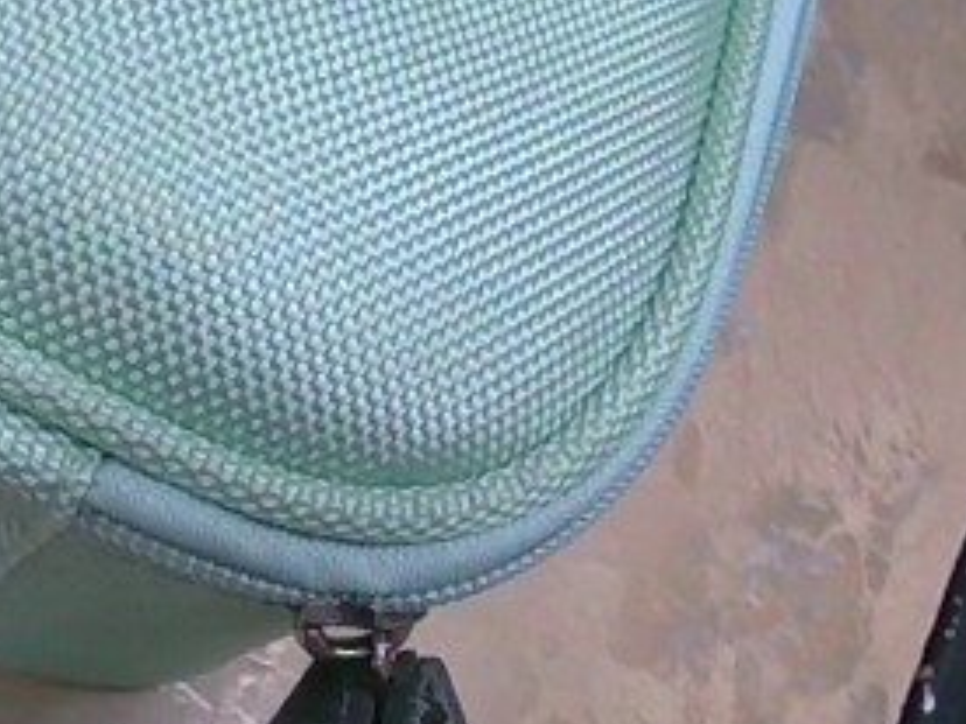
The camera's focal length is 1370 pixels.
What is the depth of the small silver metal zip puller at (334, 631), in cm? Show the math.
Actual size ≈ 1.1 cm
Endpoints: (297, 624), (400, 645)
Size in the image = √((400 − 297)² + (645 − 624)²) = 105 px
Distance from the camera = focal length × actual size ÷ size in the image = 1370 × 1.1 ÷ 105 = 14.4 cm
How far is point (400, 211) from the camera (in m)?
0.124
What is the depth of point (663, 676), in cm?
24.6
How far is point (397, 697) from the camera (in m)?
0.124
